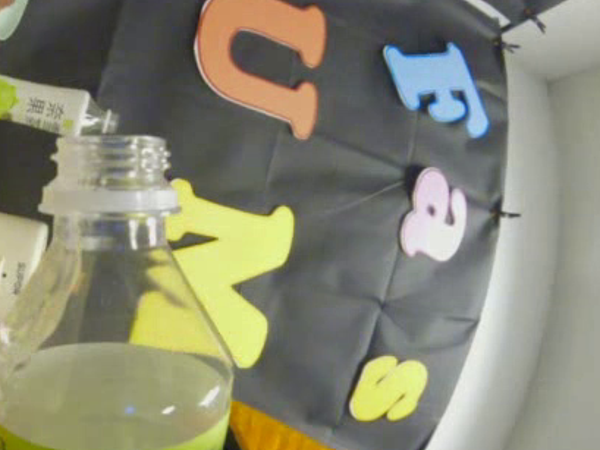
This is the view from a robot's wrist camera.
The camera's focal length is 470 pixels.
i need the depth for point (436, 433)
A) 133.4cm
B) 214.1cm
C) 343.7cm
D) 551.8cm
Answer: A
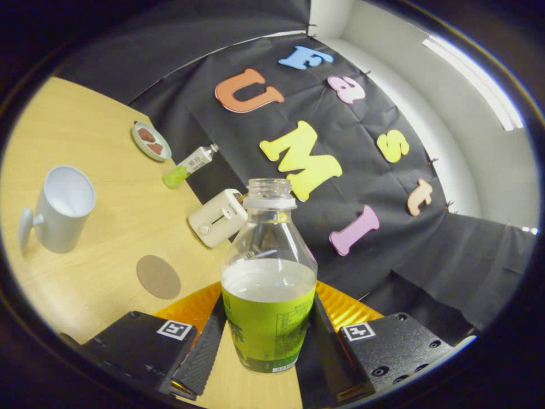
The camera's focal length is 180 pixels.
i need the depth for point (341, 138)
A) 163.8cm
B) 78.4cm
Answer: B
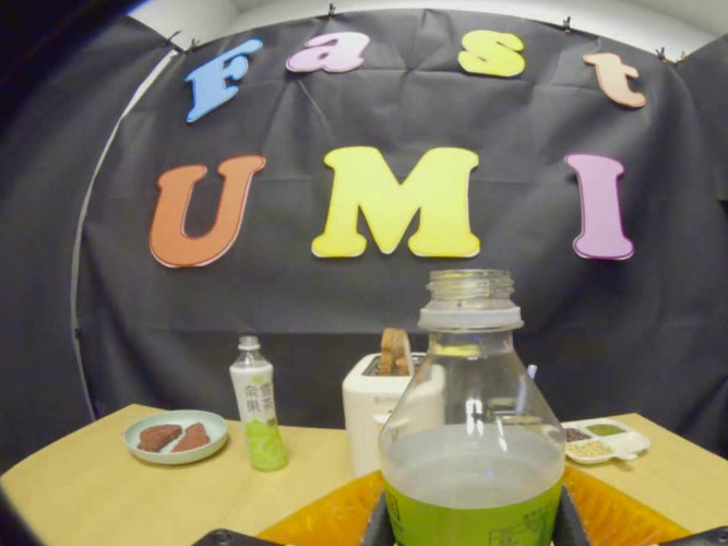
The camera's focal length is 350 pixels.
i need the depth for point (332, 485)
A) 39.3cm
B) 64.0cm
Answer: A
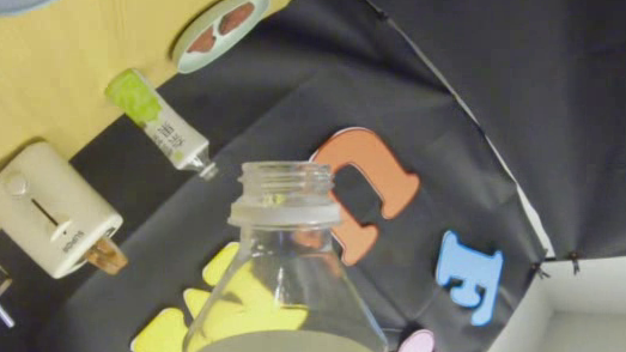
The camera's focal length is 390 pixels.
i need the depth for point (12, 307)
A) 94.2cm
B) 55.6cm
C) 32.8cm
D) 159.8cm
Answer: B
